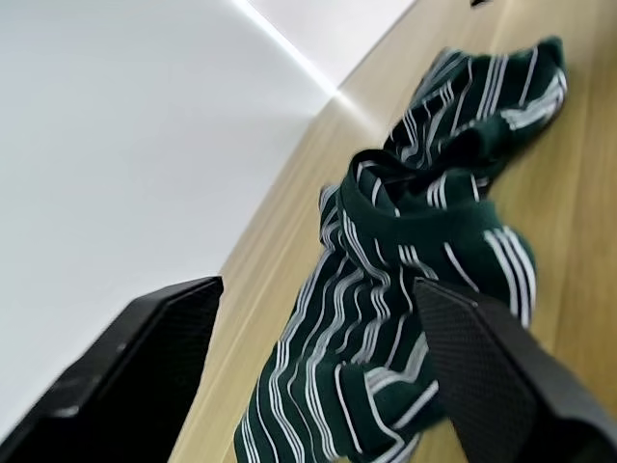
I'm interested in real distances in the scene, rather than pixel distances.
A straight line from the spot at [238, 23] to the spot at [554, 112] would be eighty-six centimetres long.
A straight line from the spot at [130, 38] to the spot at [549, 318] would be eighty-six centimetres long.
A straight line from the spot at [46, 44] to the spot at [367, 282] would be seventy-eight centimetres long.
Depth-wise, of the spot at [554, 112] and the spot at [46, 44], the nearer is the spot at [554, 112].
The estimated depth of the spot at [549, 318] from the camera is twelve centimetres.
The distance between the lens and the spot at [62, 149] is fifty-four centimetres.
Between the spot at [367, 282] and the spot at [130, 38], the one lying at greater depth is the spot at [130, 38].
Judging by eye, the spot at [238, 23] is seventy-seven centimetres from the camera.
